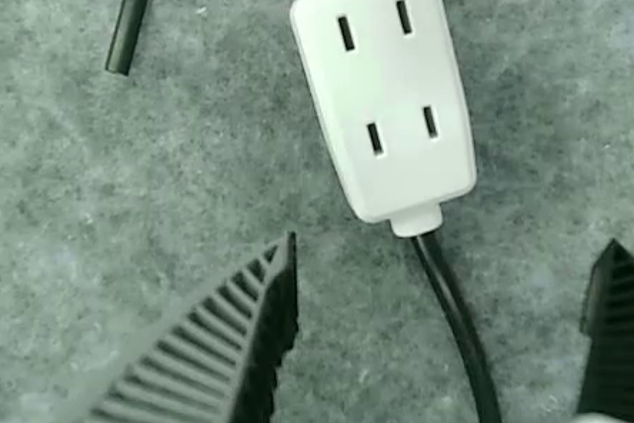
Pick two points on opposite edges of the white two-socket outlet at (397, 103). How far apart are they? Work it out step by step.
Real size ≈ 3.0 cm
Edge pixels: (320, 125), (461, 86)
Size in the image = √((461 − 320)² + (125 − 86)²) = 146 px
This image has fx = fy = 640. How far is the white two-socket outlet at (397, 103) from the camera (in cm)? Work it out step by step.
Depth = focal length × real size / size in the image = 640 × 3.0 / 146 = 13.2 cm
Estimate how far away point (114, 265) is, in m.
0.14
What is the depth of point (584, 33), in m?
0.16
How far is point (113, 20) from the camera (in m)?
0.14
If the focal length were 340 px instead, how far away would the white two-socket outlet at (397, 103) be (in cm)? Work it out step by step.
Depth = focal length × real size / size in the image = 340 × 3.0 / 146 = 7.0 cm
